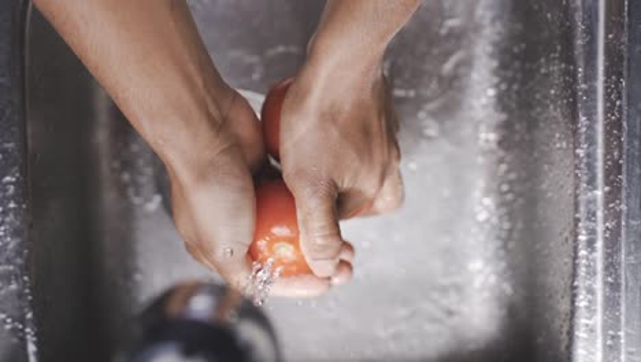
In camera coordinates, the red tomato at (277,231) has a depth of 71.5 centimeters.
